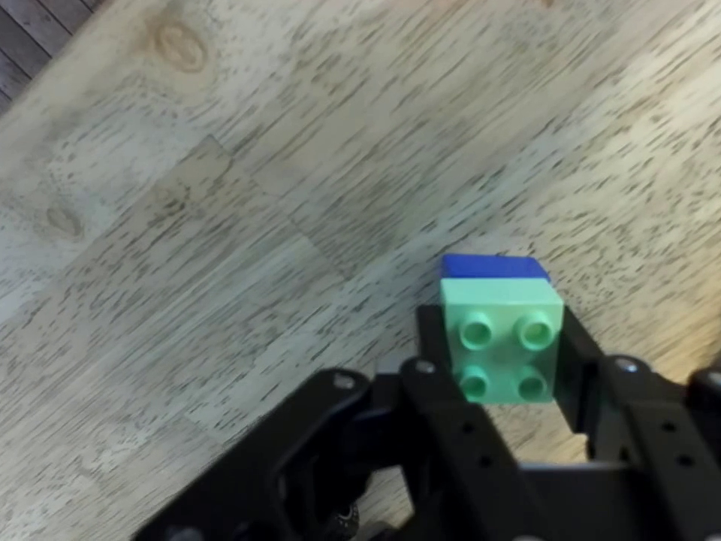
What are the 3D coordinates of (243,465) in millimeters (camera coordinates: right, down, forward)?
(-20, 33, 95)

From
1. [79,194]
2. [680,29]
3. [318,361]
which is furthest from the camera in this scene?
[318,361]

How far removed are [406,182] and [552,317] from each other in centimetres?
6.0

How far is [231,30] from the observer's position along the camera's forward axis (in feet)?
0.512

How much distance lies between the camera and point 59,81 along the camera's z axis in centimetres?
16.4

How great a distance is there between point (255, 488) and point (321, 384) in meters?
0.032

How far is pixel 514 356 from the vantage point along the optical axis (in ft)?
0.491

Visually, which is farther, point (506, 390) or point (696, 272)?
point (696, 272)

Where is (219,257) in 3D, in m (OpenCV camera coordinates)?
(-0.045, -0.004, 0.181)

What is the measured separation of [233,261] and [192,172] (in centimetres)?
3.0

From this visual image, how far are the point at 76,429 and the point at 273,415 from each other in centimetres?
13.4

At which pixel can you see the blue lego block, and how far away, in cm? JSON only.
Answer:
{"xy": [492, 266], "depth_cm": 16.9}

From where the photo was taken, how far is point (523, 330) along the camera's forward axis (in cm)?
14.4

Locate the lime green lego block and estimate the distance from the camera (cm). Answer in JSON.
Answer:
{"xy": [502, 338], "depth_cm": 14.8}

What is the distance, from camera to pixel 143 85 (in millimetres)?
162

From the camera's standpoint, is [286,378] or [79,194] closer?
[79,194]

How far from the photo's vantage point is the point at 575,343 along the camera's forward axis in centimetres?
13.8

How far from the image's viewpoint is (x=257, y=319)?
19.0 centimetres

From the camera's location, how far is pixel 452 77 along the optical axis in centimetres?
15.9
